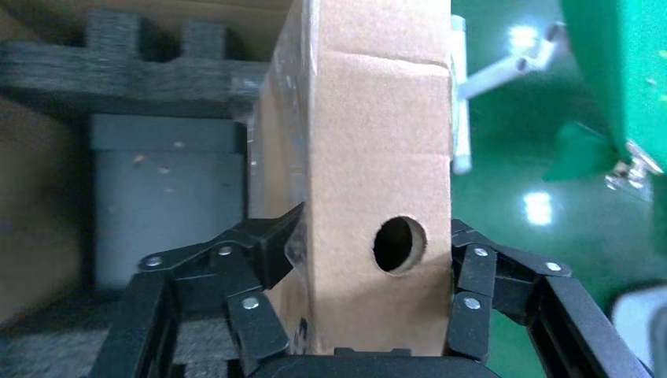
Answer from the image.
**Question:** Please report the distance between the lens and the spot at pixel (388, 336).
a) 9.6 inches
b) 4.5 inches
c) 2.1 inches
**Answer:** b) 4.5 inches

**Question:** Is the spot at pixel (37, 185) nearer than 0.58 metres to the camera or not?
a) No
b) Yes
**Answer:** b) Yes

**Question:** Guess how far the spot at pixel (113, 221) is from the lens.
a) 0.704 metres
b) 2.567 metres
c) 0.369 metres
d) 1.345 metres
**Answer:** c) 0.369 metres

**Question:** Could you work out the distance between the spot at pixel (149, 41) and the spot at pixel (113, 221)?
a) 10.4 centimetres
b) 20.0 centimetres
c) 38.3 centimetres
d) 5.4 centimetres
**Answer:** b) 20.0 centimetres

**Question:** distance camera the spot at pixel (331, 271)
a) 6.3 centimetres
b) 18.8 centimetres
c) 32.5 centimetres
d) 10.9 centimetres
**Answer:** d) 10.9 centimetres

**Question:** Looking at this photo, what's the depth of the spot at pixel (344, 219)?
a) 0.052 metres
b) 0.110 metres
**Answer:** b) 0.110 metres

